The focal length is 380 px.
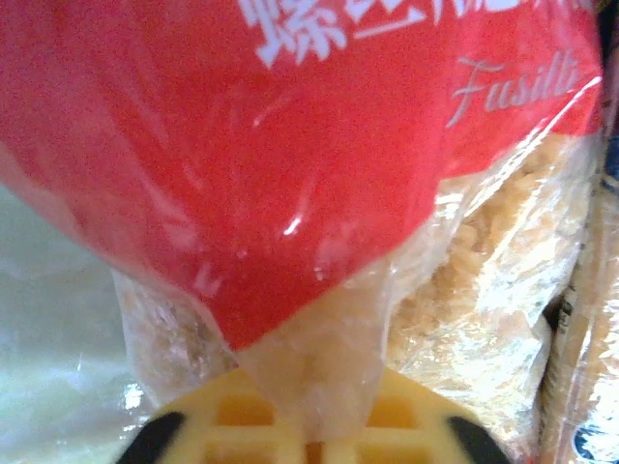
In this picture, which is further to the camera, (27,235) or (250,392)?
(27,235)

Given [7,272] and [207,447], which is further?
[7,272]

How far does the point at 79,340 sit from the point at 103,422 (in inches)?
1.12

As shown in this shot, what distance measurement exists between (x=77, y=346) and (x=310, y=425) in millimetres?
88

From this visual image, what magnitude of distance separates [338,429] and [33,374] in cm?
10.1

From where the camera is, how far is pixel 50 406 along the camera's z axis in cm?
11.6

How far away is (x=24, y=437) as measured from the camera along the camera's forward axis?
0.114 metres

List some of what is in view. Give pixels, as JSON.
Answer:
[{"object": "red-ended fusilli bag", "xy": [290, 145]}]

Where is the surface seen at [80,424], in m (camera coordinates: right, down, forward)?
(-0.072, 0.061, 0.119)

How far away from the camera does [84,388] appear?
11.8 centimetres

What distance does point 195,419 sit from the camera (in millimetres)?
65

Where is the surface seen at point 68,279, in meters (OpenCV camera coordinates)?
(-0.073, 0.015, 0.114)

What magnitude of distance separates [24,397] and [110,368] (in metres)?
0.024

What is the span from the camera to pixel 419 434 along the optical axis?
6.2 centimetres

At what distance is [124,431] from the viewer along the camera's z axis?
0.123m

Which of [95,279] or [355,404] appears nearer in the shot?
[355,404]

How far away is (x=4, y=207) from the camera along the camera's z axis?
107 millimetres

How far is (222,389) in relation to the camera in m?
0.074
